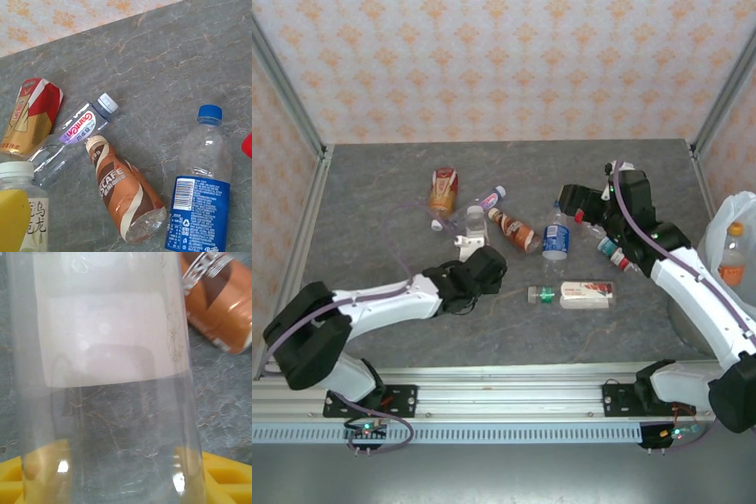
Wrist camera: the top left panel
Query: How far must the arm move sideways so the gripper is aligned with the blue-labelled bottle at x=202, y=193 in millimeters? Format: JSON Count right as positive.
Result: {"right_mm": 47}
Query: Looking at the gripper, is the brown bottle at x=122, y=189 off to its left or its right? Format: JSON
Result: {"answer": "left"}
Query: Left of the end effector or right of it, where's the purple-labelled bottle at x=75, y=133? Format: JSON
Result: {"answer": "left"}
